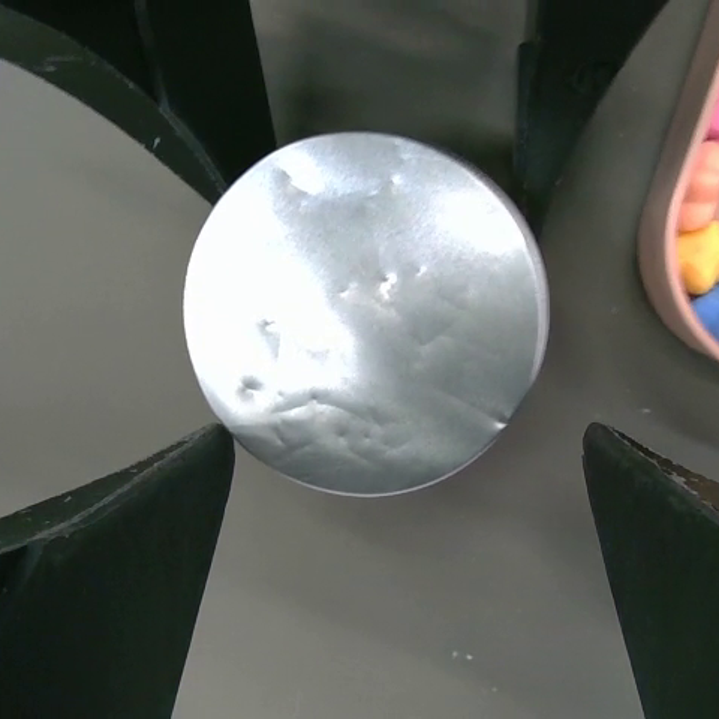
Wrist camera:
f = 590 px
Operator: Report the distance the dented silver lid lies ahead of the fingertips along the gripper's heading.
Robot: 1.4cm
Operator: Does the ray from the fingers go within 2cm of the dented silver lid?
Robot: no
